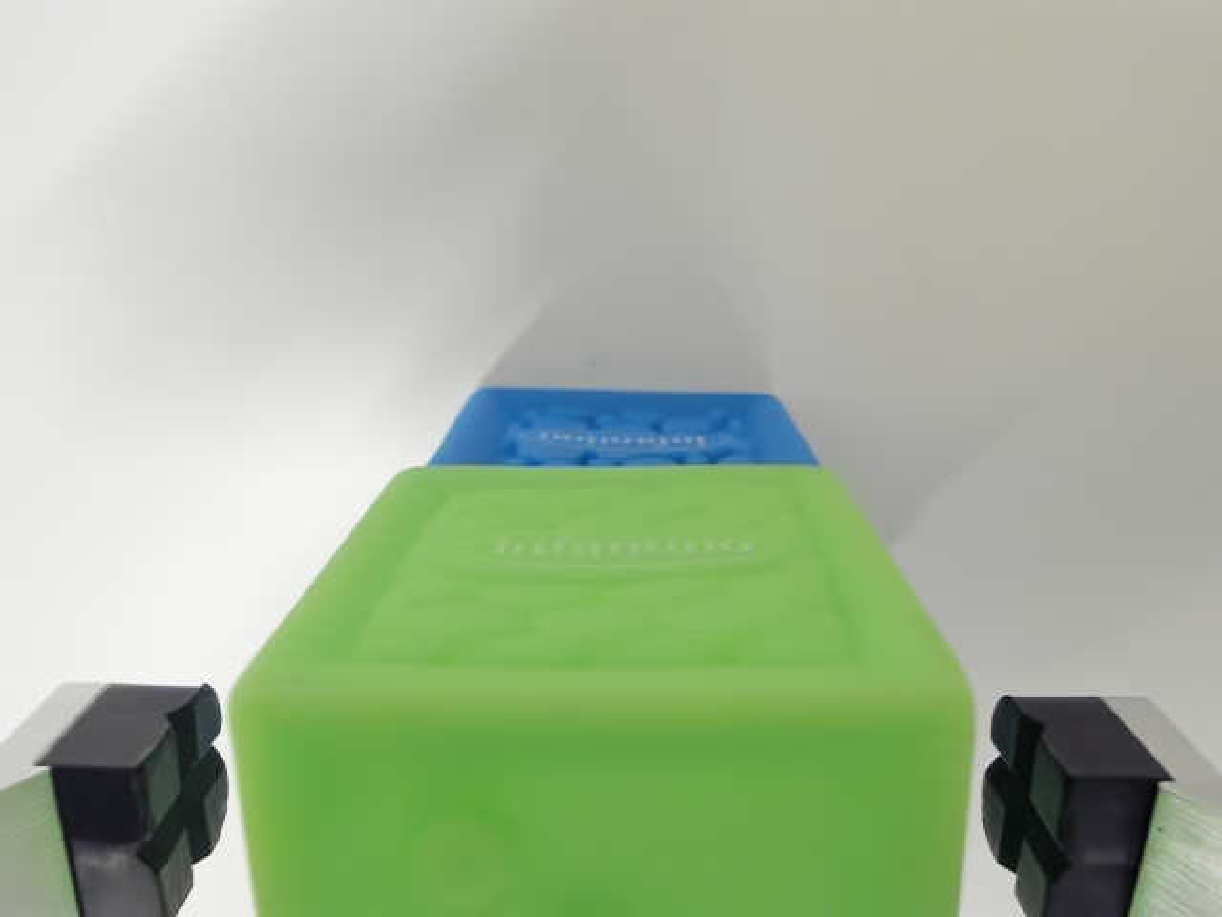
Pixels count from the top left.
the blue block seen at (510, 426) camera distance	0.150 meters
